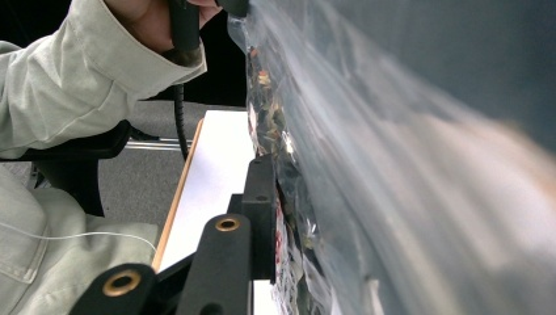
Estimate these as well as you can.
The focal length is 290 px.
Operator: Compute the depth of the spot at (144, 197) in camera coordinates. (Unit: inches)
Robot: The depth is 53.4 in.
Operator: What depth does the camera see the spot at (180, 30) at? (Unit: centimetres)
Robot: About 26.0 cm.
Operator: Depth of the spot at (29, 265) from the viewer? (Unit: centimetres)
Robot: 30.5 cm.
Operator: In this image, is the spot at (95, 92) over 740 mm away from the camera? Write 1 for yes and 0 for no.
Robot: 0
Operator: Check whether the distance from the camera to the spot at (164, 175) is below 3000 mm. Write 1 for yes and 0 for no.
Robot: 1
